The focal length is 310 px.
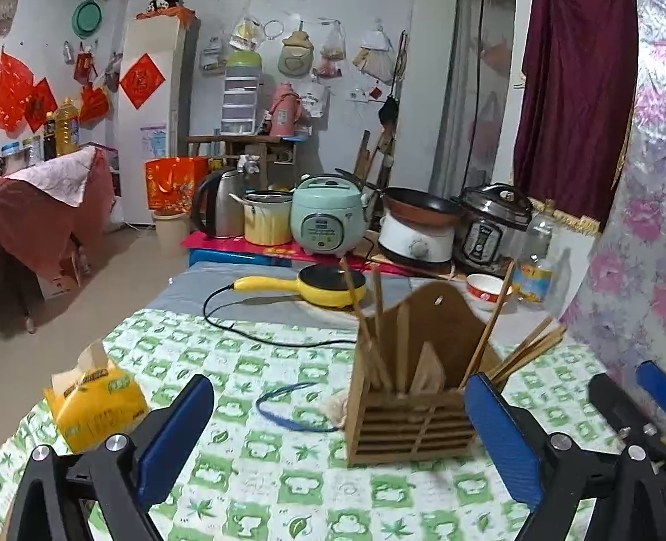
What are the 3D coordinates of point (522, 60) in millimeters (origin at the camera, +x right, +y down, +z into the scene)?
(744, -859, 864)

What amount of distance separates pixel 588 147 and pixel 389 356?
0.819 metres

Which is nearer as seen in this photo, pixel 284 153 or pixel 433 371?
pixel 433 371

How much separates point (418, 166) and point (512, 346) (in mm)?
1854

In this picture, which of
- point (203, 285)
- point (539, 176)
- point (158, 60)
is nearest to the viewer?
point (203, 285)

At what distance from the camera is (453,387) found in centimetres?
31.8

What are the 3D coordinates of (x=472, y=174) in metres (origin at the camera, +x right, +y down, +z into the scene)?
(1.063, -0.746, 2.155)

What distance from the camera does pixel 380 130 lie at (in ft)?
7.150

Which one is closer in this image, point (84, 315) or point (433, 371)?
point (433, 371)

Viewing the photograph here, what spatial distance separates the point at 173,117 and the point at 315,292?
2.036 meters

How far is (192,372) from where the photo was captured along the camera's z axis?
39.4cm

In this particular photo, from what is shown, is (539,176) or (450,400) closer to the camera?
(450,400)

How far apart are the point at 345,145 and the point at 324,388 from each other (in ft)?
7.061

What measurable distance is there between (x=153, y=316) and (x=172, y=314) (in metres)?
0.039

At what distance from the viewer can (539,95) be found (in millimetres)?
771

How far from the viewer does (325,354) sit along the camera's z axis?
473 millimetres

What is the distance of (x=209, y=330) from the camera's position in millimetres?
508

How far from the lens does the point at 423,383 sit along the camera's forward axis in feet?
0.922

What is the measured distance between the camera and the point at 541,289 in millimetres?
679

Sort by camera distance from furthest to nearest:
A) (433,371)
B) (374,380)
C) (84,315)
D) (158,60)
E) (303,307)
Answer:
(158,60), (84,315), (303,307), (433,371), (374,380)

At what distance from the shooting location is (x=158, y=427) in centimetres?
7.1

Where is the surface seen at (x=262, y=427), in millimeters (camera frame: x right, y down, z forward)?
(-82, 180, 322)

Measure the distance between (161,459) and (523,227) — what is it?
96.1 centimetres
